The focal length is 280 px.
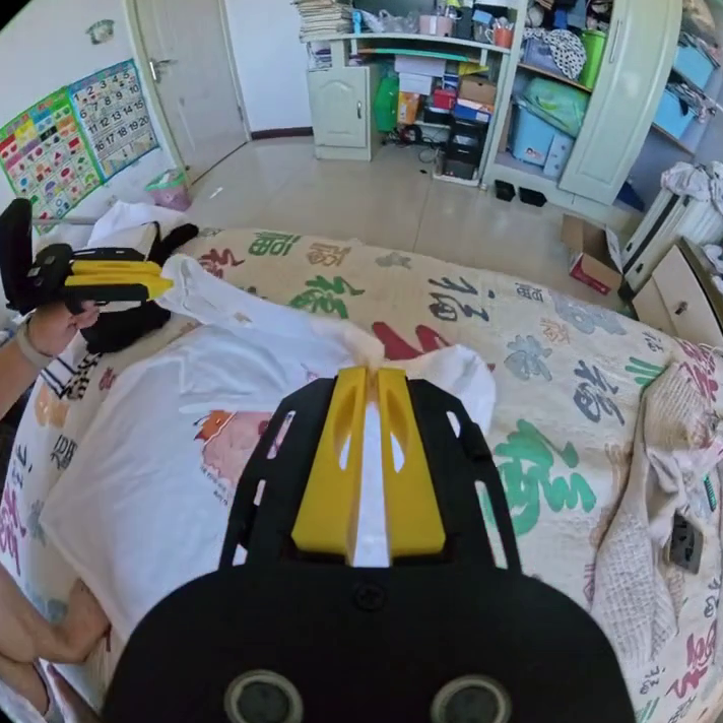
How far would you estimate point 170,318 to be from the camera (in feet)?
1.596

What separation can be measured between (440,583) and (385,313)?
457 millimetres

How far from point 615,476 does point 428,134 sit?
268.5 centimetres

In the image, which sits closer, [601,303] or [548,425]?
[548,425]

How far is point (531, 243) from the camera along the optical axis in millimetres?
1350

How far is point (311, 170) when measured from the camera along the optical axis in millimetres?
1825

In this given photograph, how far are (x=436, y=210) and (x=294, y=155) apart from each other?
4.623ft

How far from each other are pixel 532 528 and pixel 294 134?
129.72 inches

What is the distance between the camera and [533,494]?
32.1 centimetres

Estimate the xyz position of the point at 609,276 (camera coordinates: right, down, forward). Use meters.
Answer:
(1.218, -0.440, 1.045)

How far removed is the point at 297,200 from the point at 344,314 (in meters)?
1.490

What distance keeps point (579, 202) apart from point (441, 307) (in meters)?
2.003

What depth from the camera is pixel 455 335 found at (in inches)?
18.09

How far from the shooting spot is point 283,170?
186.4 centimetres

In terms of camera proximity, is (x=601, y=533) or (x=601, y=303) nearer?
(x=601, y=533)

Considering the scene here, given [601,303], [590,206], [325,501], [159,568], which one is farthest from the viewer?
[590,206]

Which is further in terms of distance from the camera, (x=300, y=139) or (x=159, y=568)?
(x=300, y=139)

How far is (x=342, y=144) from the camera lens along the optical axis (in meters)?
1.771

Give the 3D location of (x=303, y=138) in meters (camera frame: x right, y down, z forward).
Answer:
(-0.583, -2.147, 2.252)

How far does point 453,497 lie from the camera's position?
2.58 inches

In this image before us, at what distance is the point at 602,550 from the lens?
10.05 inches

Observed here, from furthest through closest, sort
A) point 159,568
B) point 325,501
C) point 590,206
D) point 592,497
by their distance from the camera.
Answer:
1. point 590,206
2. point 592,497
3. point 159,568
4. point 325,501

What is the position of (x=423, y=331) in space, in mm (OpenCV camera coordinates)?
(103, -50, 462)
